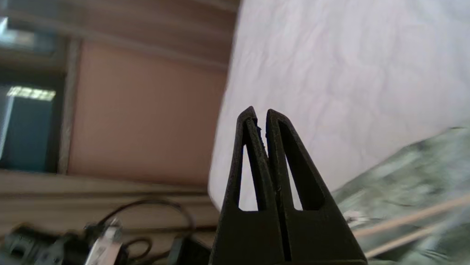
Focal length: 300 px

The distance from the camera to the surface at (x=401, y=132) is thirty-nine centimetres.
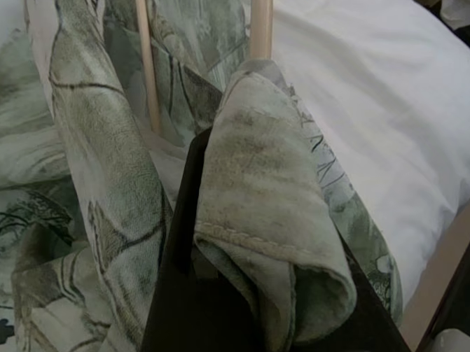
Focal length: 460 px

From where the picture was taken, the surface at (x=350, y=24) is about forty-six centimetres away.
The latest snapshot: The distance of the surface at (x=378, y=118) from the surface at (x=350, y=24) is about ten centimetres.
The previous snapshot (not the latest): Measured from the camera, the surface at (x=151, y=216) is one hundred sixty-two centimetres away.
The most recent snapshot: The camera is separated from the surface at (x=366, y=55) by forty-five centimetres.
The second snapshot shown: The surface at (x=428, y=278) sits forty-eight centimetres from the camera.
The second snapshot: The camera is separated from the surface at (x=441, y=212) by forty-seven centimetres.
